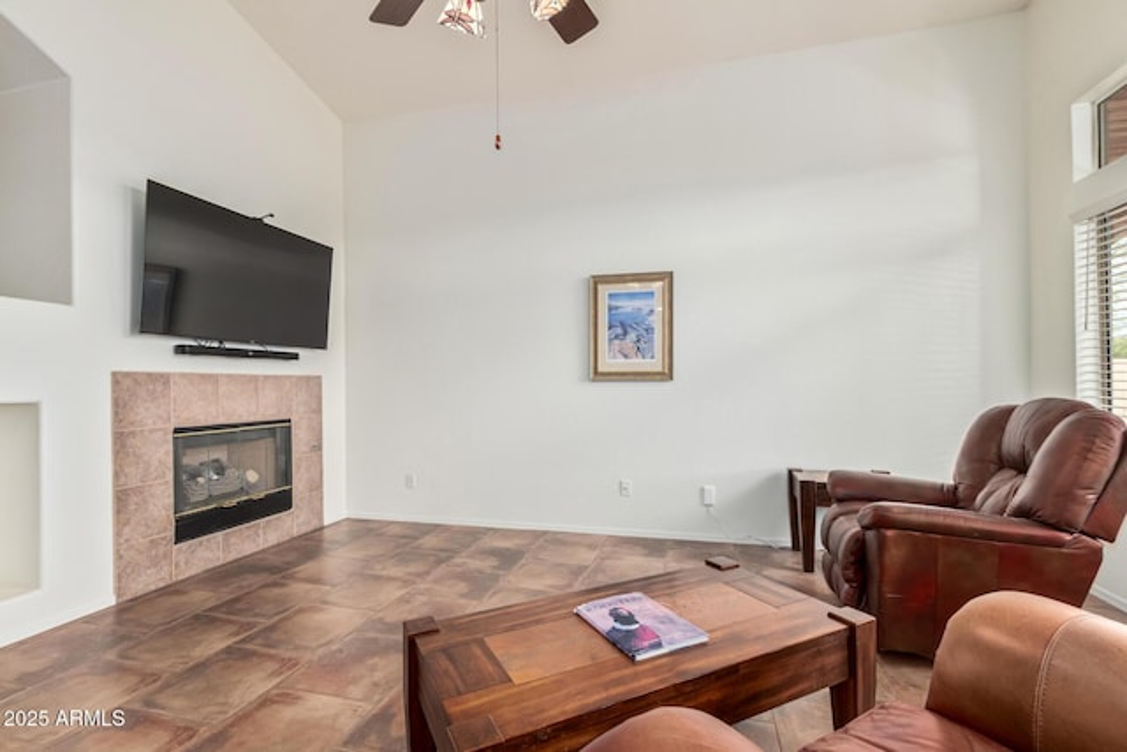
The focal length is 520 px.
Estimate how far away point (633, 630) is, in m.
1.469
